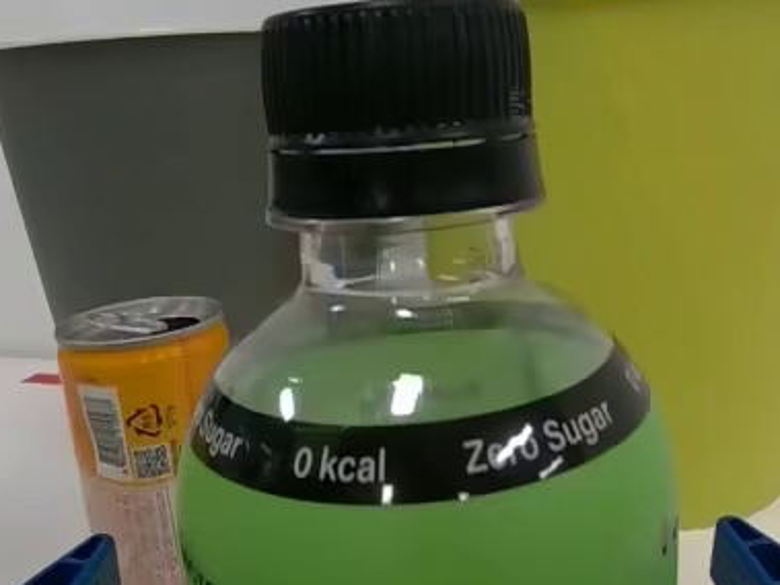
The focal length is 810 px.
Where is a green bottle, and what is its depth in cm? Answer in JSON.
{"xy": [431, 563], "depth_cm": 7.5}
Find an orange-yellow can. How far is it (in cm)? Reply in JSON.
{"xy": [132, 388], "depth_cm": 23.7}
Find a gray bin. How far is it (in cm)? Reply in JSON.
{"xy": [151, 163], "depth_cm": 39.0}
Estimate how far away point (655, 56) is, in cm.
28.9
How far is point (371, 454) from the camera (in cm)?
7.7
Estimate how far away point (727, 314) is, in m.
0.331
